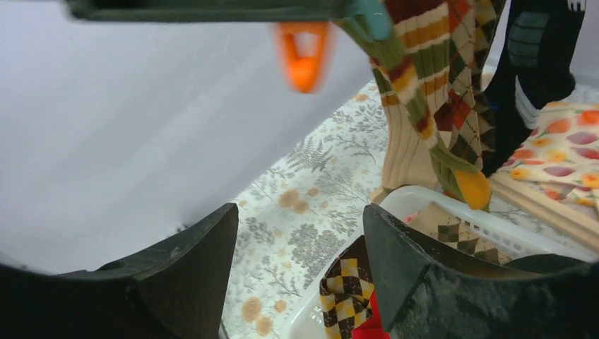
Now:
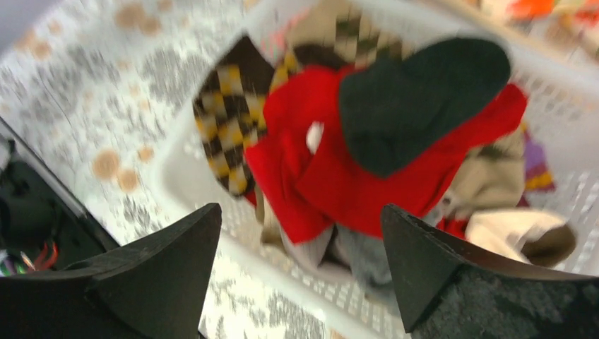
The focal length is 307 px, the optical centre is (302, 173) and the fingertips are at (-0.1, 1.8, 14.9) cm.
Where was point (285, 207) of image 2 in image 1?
out of view
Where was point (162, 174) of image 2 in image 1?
[290, 330]
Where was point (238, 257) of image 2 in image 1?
out of view
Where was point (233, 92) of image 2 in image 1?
[351, 275]
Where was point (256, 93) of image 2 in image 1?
[368, 278]
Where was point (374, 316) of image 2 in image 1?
out of view
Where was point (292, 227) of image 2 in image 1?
out of view
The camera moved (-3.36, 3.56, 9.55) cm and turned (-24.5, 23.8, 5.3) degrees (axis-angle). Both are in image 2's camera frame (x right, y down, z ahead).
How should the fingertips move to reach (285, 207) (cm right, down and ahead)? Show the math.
Match in image 1: out of view, so can't triangulate
Estimated depth: about 22.0 cm
Right of the camera = (x - centre x) * depth / focal length = (285 - 302) * 22.0 / 307 = -1.2 cm
Down from the camera = (y - centre y) * depth / focal length = (207 - 173) * 22.0 / 307 = 2.4 cm
Offset = (right, down, depth) - fingertips = (-1.2, 2.4, 22.0) - (-0.1, 1.8, 14.9) = (-1.1, 0.6, 7.1) cm
Would closing now pinch that exact spot? no
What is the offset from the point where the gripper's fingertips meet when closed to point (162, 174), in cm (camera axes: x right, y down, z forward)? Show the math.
Match in image 1: (290, 330)
Lens distortion: too large to triangulate
Estimated depth: about 26.3 cm
Right of the camera = (x - centre x) * depth / focal length = (162 - 302) * 26.3 / 307 = -12.0 cm
Down from the camera = (y - centre y) * depth / focal length = (174 - 173) * 26.3 / 307 = 0.1 cm
Offset = (right, down, depth) - fingertips = (-12.0, 0.1, 26.3) - (-0.1, 1.8, 14.9) = (-11.9, -1.7, 11.4) cm
Would closing now pinch that exact spot? no
